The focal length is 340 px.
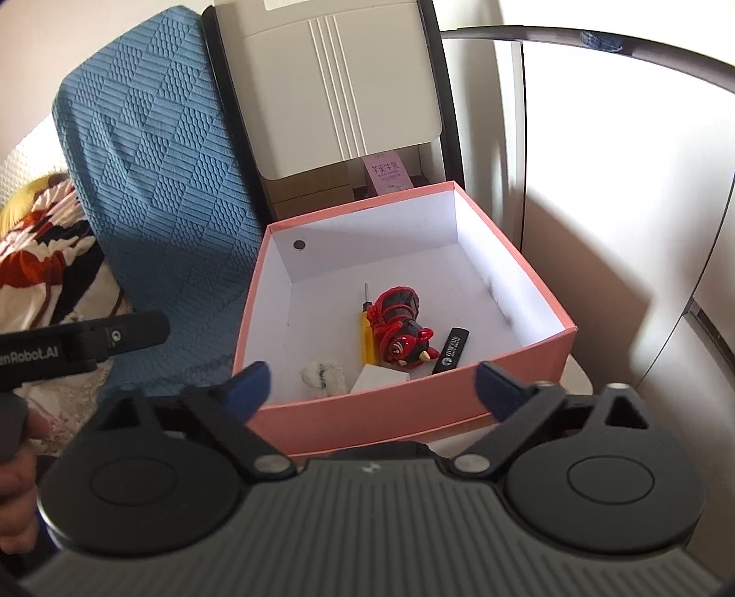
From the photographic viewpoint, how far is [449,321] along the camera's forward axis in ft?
1.443

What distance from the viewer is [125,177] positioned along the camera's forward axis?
0.449m

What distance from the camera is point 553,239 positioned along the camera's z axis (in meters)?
0.486

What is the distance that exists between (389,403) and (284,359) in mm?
224

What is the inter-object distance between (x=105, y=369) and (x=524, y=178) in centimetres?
81.9

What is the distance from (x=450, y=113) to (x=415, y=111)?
0.054 m

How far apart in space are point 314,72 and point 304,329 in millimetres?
373

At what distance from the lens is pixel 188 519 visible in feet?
0.125

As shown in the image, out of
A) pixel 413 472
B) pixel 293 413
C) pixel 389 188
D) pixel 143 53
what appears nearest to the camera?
pixel 413 472

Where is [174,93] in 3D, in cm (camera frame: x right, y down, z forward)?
(-30.1, -29.0, 39.0)

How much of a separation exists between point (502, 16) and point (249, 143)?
467mm

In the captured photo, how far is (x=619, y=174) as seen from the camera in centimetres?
29.7

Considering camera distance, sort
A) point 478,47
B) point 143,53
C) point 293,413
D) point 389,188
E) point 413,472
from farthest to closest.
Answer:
point 389,188, point 478,47, point 143,53, point 293,413, point 413,472

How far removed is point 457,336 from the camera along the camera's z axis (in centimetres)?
40.2

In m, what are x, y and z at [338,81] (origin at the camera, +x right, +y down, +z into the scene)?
(-0.051, -0.293, 0.426)

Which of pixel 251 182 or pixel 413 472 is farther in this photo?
pixel 251 182

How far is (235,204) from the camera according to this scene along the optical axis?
19.66 inches

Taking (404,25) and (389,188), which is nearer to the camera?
(404,25)

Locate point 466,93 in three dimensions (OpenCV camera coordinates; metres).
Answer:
(0.194, -0.400, 0.614)

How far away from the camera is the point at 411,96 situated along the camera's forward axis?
45.1 centimetres

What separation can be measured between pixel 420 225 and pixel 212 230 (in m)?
0.347

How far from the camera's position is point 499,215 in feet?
2.194
